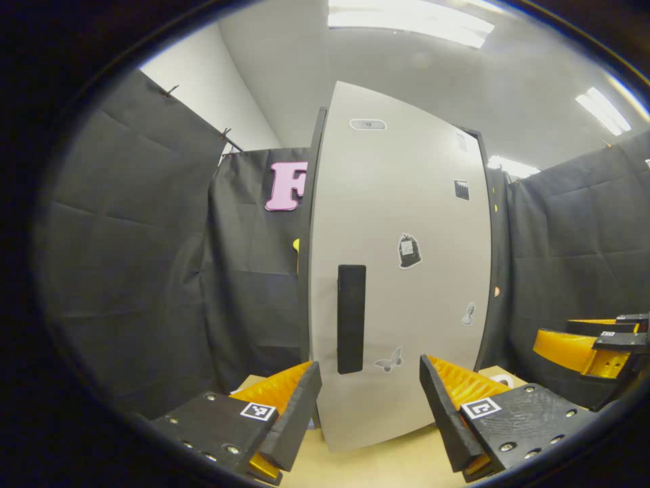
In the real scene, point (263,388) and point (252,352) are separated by 44 inches, point to point.
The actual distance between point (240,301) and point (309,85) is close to 99 inches.
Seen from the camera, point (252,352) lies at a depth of 39 inches.
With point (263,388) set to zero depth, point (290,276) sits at 38 inches.
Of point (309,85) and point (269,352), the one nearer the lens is point (269,352).
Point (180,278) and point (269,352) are 25 inches apart.
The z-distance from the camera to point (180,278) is 36 inches.
